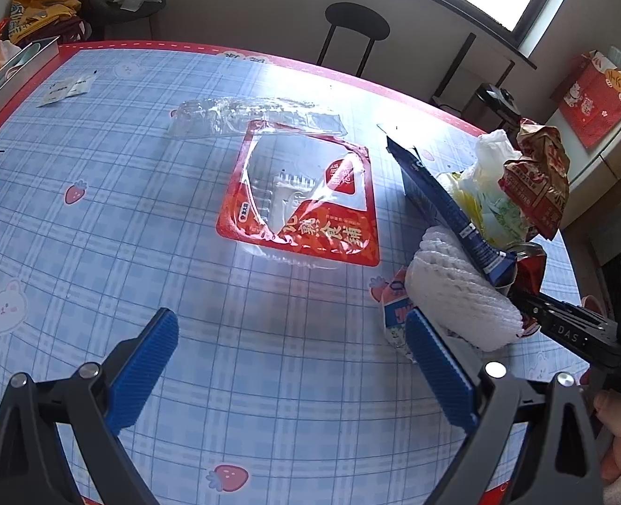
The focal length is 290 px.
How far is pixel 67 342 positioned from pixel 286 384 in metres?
0.181

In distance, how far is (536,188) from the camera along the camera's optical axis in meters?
0.203

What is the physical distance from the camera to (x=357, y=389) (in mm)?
216

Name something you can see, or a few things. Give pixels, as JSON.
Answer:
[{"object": "clear plastic tray", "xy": [246, 119]}, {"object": "red-bordered clear plastic food wrapper", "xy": [303, 198]}]

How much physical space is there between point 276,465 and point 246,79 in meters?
0.467

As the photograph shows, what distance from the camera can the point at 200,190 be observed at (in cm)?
25.9

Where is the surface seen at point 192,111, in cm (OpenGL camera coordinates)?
(-11.7, 13.9, -24.6)

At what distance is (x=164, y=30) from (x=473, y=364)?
4.458 ft

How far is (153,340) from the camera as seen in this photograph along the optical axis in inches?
3.46

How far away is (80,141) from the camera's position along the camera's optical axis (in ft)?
0.785

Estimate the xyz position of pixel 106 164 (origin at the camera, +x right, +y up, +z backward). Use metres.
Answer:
(-0.216, 0.090, -0.238)

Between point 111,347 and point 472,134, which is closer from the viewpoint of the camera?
point 111,347

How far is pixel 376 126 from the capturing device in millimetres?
392

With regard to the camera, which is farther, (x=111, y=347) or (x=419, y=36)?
(x=419, y=36)

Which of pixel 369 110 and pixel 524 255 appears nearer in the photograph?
pixel 524 255

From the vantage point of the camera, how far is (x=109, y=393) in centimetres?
5.9

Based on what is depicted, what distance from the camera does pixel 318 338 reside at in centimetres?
22.8

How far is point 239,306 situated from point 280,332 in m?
0.039
